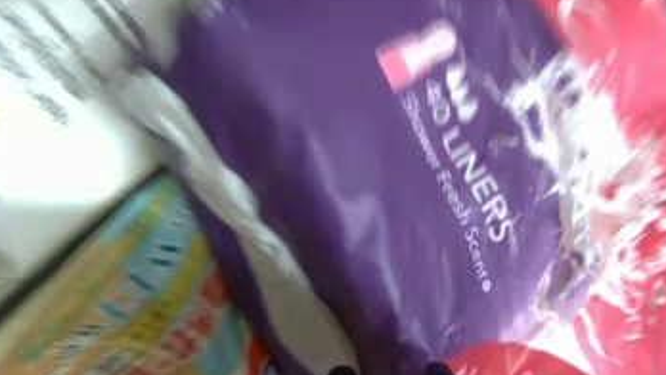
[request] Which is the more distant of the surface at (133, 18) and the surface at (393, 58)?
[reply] The surface at (133, 18)
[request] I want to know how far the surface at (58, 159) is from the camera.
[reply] 136 millimeters
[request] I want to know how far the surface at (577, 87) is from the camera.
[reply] 118 millimeters
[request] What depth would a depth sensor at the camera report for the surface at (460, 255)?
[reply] 102 millimeters
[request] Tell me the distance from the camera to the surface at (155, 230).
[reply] 145 millimeters
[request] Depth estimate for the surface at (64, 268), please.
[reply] 142 millimeters
